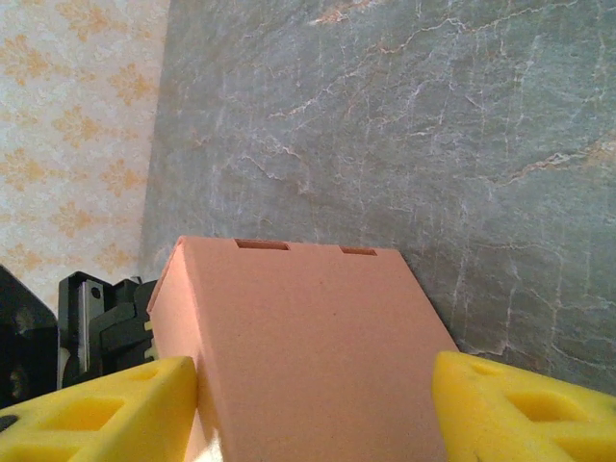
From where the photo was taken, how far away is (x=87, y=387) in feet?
0.240

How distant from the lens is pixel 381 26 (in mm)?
184

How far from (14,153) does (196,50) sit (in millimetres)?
298

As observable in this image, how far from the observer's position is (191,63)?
1.369 feet

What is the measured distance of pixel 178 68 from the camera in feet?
1.489

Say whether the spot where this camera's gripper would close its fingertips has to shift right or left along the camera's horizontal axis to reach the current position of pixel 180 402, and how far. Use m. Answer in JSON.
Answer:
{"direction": "left", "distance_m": 0.030}

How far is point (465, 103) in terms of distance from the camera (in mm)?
147

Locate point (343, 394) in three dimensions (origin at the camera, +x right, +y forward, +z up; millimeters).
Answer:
(9, 106, -47)

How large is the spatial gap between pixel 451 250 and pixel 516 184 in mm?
35

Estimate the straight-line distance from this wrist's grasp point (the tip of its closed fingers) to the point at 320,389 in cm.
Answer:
1.3

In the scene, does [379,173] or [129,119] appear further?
[129,119]

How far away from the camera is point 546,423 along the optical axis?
0.197 ft

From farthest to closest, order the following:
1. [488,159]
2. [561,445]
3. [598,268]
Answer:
1. [488,159]
2. [598,268]
3. [561,445]

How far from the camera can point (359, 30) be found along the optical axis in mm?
197

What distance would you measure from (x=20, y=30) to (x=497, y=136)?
55.8 centimetres

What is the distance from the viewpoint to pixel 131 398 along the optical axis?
0.069 m

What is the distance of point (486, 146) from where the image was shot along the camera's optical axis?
0.140 m

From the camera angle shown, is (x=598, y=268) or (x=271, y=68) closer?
(x=598, y=268)

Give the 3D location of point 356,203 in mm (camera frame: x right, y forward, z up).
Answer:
(23, 197, 13)

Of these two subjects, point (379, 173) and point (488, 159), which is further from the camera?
point (379, 173)

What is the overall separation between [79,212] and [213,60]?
35.2 cm

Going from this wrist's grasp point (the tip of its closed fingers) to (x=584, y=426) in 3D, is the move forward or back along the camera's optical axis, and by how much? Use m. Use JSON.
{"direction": "back", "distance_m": 0.034}

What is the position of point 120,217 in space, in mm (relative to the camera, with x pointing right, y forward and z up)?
(-305, 598, 17)

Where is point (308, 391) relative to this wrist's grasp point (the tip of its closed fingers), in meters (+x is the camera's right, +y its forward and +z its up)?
(-0.001, 0.007, -0.009)

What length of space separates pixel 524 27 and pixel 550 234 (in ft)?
0.238

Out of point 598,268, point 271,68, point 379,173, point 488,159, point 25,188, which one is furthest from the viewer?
point 25,188

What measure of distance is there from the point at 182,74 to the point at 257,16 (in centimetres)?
18.7
